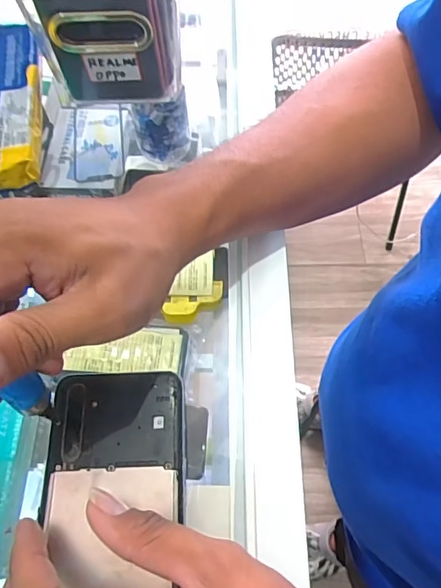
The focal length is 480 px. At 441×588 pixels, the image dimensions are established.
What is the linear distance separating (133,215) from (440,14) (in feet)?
0.715

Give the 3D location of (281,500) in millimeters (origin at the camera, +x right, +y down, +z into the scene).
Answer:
(35, 121, 283)

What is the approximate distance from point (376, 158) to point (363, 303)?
3.980 ft

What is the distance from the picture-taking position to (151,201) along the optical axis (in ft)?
0.799

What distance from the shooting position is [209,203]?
25.2 cm

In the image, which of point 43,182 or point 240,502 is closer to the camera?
point 240,502

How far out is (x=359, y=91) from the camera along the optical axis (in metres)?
0.304

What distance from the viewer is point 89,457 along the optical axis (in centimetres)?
25.3

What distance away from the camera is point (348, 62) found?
313 millimetres

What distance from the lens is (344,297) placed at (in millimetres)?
1482

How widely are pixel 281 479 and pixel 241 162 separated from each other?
0.617ft

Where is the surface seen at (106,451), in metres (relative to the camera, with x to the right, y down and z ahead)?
(-0.061, 0.084, 0.255)

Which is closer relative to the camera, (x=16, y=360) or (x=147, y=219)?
(x=16, y=360)

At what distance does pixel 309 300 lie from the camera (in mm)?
1487

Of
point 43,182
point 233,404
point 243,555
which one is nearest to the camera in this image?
point 243,555

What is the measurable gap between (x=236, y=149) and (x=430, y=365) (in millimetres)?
155

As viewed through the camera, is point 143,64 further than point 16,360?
Yes

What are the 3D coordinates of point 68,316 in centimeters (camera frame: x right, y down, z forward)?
(-6.0, 0.9, 18.8)

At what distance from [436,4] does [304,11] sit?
1.313m

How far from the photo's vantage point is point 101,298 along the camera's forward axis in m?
0.195

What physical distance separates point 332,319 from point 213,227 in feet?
4.092

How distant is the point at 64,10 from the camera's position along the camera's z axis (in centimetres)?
29.5

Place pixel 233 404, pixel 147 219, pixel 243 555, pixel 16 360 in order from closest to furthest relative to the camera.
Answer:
pixel 16 360 → pixel 243 555 → pixel 147 219 → pixel 233 404
